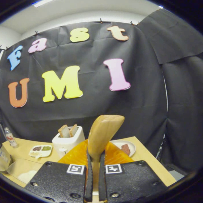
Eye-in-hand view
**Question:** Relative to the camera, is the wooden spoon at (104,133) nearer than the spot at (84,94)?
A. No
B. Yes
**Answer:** B

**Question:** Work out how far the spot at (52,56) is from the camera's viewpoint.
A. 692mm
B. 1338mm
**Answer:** A

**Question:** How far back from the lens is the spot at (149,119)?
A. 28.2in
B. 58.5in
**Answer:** A

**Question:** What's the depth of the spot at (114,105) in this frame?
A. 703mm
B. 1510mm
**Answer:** A

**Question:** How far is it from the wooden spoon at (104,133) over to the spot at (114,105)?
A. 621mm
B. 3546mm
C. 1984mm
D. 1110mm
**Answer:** A

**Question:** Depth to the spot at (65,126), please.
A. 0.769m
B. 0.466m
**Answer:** B

